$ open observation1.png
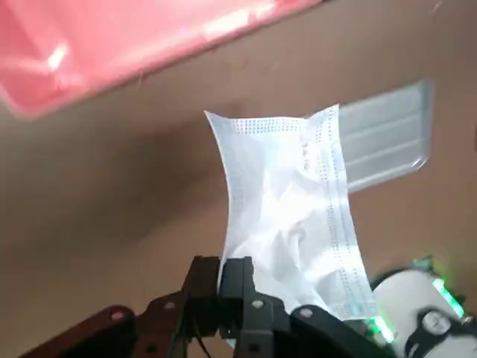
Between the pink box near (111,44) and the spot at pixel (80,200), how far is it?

225 millimeters

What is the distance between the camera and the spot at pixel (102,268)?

484 millimeters

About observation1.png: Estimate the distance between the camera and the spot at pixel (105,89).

363 millimeters

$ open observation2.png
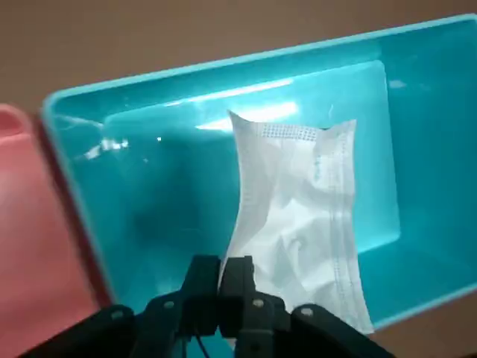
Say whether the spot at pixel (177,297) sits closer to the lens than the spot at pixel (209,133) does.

yes

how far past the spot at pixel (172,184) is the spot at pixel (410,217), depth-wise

53 millimeters

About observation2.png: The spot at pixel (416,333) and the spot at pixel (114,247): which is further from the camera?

the spot at pixel (416,333)

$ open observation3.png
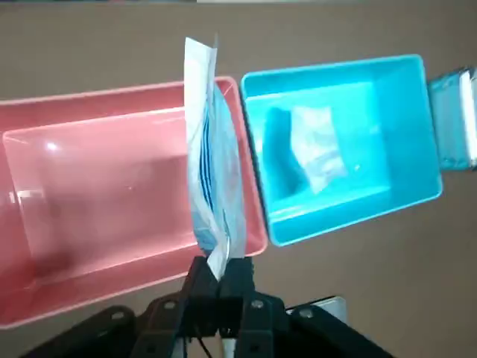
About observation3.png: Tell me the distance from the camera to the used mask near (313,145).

492 millimeters

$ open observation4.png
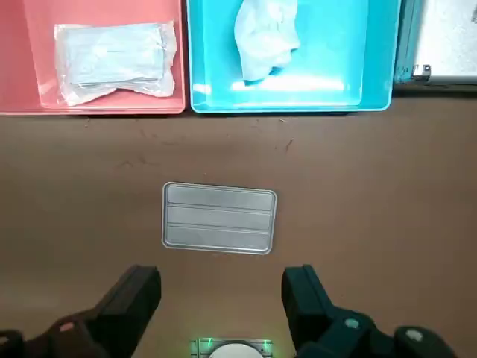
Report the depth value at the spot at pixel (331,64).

536 millimeters

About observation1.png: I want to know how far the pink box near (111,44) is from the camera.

340 millimeters

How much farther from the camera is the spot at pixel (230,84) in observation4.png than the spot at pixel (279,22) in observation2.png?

267 millimeters

